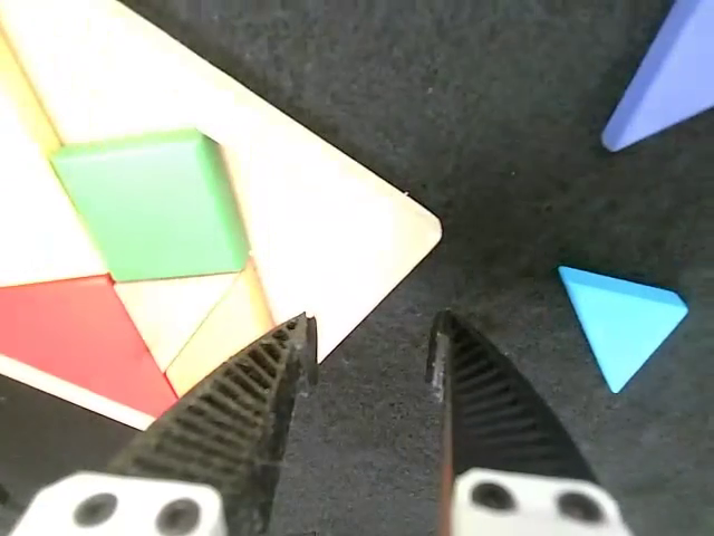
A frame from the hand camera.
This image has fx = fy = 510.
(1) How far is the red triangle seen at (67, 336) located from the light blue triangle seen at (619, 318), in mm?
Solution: 157 millimetres
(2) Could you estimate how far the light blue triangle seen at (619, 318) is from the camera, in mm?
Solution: 137 millimetres
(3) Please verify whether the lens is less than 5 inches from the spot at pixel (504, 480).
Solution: yes
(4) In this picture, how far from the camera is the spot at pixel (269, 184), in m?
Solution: 0.124 metres
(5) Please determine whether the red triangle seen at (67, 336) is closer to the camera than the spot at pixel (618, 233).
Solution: no
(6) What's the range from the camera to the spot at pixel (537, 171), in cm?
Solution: 12.1 centimetres
